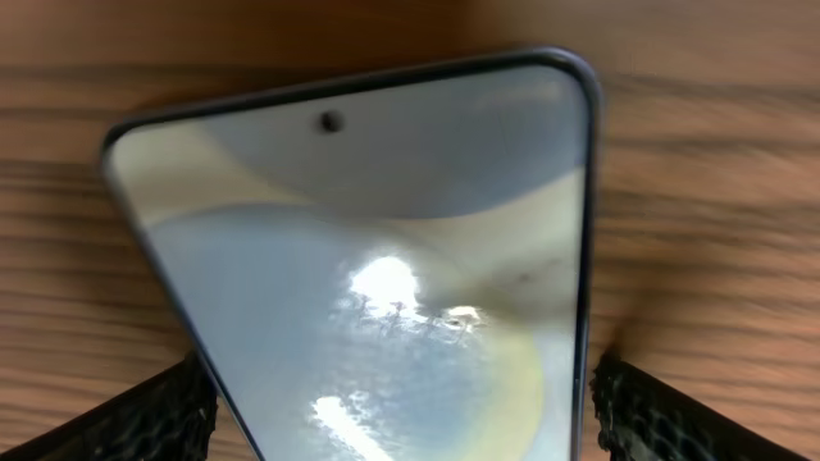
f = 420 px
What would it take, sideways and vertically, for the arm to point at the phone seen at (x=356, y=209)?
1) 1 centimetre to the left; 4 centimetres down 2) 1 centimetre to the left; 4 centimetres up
2) 1 centimetre to the left; 4 centimetres up
